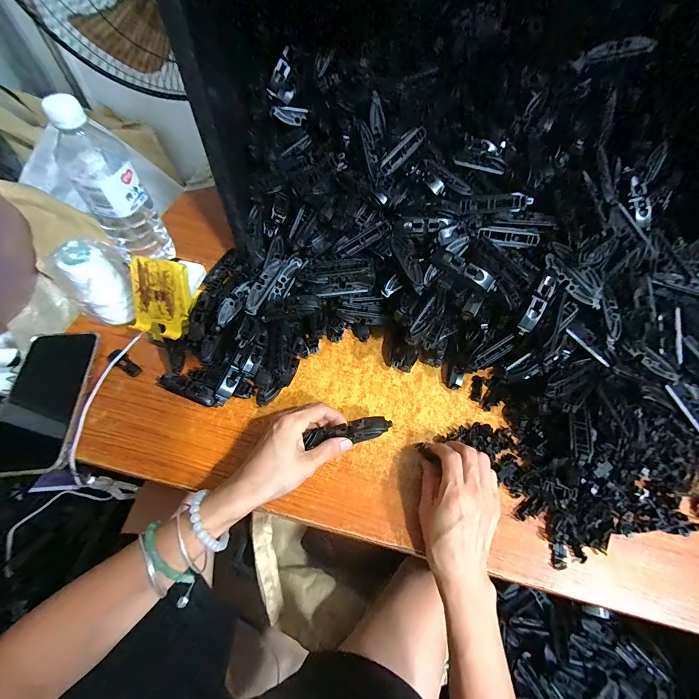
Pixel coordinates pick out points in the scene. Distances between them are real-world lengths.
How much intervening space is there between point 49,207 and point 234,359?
0.478 meters

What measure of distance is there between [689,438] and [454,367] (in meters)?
0.252

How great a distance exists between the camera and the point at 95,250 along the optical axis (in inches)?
14.68

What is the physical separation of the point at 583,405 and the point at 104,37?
802 mm

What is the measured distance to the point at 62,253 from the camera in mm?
362

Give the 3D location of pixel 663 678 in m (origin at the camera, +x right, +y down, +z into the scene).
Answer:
(0.503, 0.527, 0.535)

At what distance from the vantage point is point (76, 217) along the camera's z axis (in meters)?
0.587

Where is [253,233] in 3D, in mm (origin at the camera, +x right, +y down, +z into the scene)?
(-128, -154, 442)

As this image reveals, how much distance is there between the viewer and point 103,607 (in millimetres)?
265

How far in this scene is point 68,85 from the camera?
1021 mm

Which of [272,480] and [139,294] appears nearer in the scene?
[272,480]

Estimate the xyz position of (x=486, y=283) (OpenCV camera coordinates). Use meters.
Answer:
(0.155, -0.074, 0.377)

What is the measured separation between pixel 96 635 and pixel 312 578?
36.4 centimetres

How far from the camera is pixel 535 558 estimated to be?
33.1 cm

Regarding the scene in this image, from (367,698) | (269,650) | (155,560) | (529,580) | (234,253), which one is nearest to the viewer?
(155,560)

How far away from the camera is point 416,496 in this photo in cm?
35.3

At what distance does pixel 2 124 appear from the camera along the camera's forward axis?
808mm

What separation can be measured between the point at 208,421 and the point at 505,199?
43.8 centimetres

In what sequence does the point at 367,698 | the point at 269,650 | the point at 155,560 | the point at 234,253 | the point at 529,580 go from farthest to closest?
the point at 269,650, the point at 234,253, the point at 367,698, the point at 529,580, the point at 155,560

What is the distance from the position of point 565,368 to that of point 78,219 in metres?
0.793

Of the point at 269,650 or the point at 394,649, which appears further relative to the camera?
the point at 269,650

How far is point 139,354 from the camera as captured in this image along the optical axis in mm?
431

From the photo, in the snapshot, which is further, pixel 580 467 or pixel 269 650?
pixel 269 650
